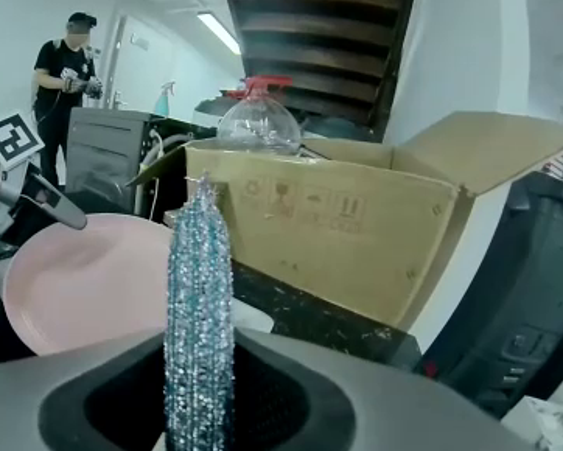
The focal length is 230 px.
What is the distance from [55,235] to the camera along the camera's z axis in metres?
0.22

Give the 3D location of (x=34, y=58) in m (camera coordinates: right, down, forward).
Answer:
(-1.916, -1.445, 0.968)

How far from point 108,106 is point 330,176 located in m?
2.65

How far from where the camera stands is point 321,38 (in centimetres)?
161.2

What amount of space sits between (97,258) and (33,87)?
2.17 m

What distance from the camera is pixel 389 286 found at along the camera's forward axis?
0.45 meters

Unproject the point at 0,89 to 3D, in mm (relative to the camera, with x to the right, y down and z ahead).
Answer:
(-2072, -1103, 800)

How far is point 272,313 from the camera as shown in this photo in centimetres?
40.9

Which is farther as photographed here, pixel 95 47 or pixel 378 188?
pixel 95 47

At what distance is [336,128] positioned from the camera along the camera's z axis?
1332mm

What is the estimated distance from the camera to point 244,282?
1.540 feet

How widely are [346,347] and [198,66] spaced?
386.3cm

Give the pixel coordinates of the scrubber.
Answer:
[198,353]

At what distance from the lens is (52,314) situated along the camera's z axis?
0.18m

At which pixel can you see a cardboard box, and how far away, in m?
[361,220], 0.422 m

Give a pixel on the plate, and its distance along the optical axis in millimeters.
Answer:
[97, 283], 252 millimeters

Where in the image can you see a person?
[69,80]

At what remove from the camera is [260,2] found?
140.9 centimetres

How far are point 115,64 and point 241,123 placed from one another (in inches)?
95.86

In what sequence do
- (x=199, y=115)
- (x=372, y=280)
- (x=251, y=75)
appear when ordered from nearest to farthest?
(x=372, y=280) → (x=199, y=115) → (x=251, y=75)

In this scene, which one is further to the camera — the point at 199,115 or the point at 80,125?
the point at 199,115
